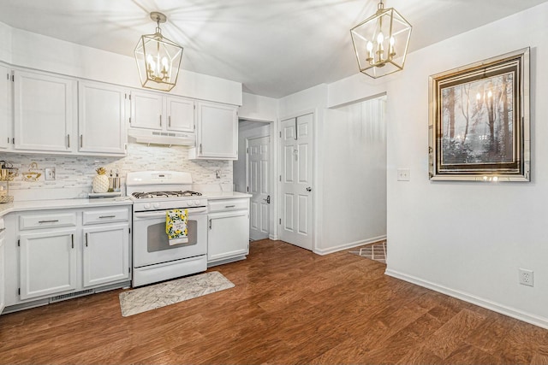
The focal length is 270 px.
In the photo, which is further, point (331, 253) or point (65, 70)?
point (331, 253)

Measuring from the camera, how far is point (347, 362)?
1749mm

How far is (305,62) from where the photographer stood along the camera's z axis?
10.6ft

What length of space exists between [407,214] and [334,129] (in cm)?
169

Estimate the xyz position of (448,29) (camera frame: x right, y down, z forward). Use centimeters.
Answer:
(159, -140, 249)

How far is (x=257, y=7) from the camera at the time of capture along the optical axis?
7.11ft

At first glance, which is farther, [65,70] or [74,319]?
[65,70]

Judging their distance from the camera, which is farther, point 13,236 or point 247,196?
point 247,196

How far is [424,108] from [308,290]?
7.36ft

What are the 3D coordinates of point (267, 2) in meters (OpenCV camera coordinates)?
(-0.05, -1.40, 2.11)

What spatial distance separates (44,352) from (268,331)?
153 cm

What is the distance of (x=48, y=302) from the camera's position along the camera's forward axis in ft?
8.24

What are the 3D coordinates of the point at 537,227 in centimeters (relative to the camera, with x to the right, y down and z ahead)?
(210, 36, 217)

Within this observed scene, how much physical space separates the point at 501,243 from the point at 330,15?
2.43m

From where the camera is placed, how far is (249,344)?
192 cm

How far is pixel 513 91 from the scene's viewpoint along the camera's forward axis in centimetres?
225

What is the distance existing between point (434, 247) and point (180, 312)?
254cm

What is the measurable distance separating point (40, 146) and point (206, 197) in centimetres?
169

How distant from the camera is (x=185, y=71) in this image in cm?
347

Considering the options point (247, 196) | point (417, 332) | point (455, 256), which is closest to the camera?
point (417, 332)

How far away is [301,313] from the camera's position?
7.72 ft

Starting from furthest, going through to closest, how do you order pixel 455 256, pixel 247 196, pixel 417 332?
1. pixel 247 196
2. pixel 455 256
3. pixel 417 332

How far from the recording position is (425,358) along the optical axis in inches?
70.1
